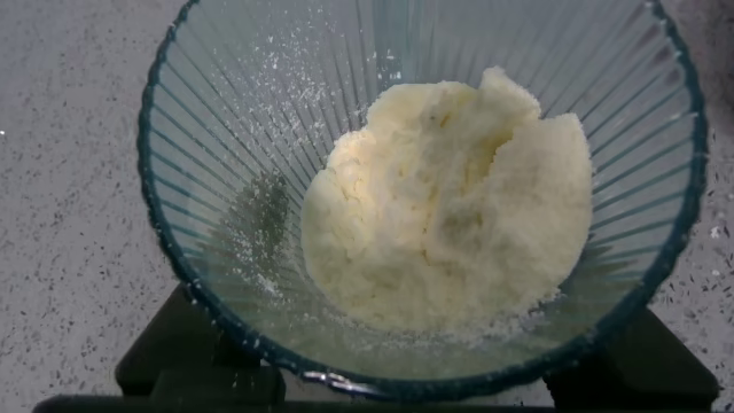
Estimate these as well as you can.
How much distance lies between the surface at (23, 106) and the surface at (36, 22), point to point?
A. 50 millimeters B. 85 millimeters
B
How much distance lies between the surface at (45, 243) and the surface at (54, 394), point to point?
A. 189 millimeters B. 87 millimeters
B
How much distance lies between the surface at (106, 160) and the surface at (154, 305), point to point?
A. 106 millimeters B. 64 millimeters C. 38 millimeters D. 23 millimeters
A
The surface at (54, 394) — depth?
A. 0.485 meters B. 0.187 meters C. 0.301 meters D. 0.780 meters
B
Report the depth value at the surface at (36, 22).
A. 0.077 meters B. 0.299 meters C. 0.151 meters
B
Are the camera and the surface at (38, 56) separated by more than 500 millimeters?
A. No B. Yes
A
